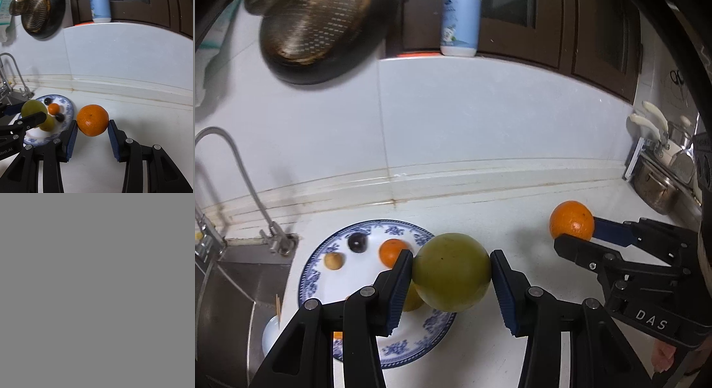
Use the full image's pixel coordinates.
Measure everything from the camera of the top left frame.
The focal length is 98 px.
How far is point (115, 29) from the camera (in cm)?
22.6
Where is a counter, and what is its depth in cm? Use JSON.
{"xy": [154, 129], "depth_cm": 21.9}
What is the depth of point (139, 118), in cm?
25.9
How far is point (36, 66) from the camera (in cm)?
40.3
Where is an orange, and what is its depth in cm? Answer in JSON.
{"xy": [93, 120], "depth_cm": 10.3}
